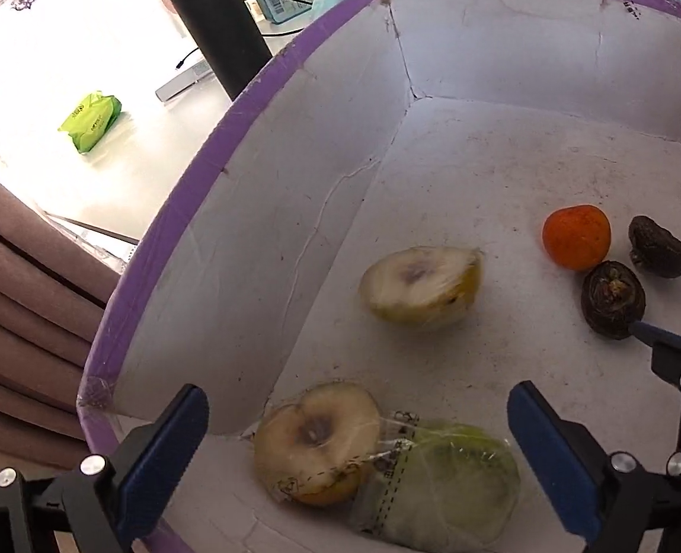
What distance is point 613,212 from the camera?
0.585ft

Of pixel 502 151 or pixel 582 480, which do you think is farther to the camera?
pixel 502 151

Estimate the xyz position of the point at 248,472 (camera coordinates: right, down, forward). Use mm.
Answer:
(-44, 90, 148)

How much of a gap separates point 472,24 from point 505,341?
21.7 cm

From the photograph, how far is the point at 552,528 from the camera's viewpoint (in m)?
0.12

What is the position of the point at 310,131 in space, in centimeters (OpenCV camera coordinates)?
(-1.8, -8.1, 19.4)

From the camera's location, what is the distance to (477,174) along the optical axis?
0.23m

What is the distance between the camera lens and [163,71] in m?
0.64

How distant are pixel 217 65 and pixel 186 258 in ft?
0.95

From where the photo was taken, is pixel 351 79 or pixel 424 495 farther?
pixel 351 79

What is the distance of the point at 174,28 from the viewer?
0.87 m

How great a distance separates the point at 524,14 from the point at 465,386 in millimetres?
245

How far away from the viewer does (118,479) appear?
61mm

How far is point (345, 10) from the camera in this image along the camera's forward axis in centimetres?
18.1

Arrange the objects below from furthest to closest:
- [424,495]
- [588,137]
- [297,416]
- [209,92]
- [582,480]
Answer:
[209,92], [588,137], [297,416], [424,495], [582,480]

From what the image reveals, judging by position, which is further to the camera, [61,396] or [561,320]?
[61,396]

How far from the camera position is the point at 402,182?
246 millimetres

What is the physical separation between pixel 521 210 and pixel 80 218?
50.3 centimetres

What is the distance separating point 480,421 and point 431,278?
75mm

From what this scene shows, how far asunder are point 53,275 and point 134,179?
0.23 metres

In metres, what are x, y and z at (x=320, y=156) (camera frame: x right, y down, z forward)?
(-0.012, -0.071, 0.208)

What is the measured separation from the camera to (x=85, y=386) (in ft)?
0.33

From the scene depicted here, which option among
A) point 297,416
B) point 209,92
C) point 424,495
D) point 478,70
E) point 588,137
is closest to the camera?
point 424,495
